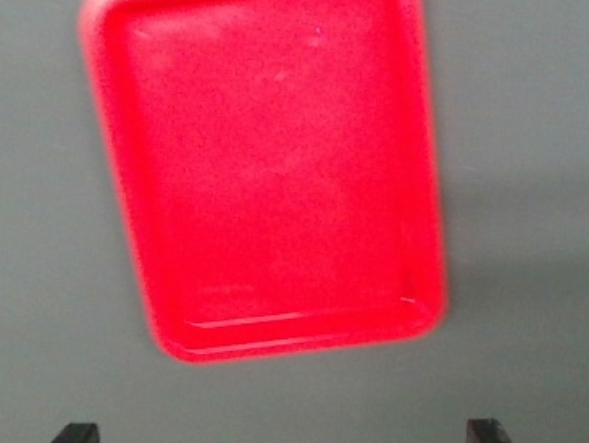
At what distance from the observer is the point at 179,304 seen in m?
0.597

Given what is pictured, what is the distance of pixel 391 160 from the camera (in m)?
0.547

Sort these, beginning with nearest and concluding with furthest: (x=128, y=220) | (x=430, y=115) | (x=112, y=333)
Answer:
(x=430, y=115) < (x=128, y=220) < (x=112, y=333)

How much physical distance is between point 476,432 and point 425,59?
40.4 centimetres

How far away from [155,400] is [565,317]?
0.410 m

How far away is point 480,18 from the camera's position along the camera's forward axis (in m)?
0.508

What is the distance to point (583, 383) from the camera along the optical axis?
60.4 centimetres

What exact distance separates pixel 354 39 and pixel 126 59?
0.626 ft

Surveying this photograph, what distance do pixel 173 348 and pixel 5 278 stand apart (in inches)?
6.77

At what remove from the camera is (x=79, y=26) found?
0.528 meters

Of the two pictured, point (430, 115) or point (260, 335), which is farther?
point (260, 335)

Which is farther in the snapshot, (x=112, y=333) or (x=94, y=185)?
(x=112, y=333)

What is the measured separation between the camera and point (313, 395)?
622mm

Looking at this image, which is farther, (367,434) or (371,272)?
(367,434)

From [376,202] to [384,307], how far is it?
10.2 cm

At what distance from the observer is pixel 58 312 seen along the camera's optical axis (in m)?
0.608

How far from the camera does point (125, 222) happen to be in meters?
0.578

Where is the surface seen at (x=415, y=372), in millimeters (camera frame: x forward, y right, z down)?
(609, 120, 149)

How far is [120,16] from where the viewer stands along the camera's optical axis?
51.4cm

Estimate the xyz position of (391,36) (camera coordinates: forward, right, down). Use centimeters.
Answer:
(51.4, 8.1, -15.3)

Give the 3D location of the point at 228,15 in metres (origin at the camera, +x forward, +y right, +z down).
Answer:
(0.519, -0.054, -0.169)

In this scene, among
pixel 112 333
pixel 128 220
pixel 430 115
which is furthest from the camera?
pixel 112 333

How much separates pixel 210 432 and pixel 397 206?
0.989 ft
